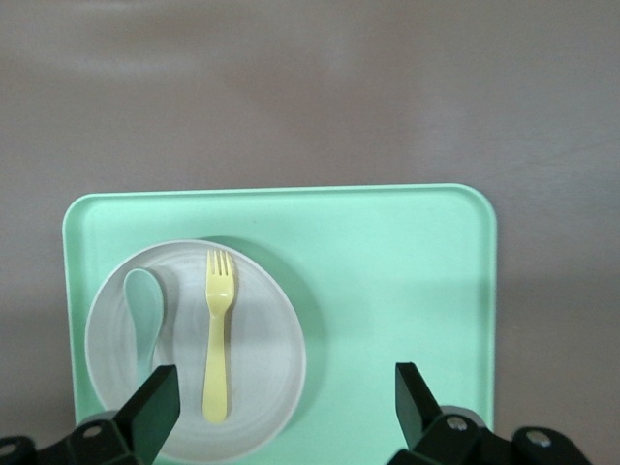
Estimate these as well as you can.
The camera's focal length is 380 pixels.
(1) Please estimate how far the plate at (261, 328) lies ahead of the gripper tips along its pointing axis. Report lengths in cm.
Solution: 16.4 cm
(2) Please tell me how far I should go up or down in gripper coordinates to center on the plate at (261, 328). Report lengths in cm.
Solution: 4.3 cm down
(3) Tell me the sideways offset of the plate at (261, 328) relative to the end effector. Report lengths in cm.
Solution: 3.3 cm left
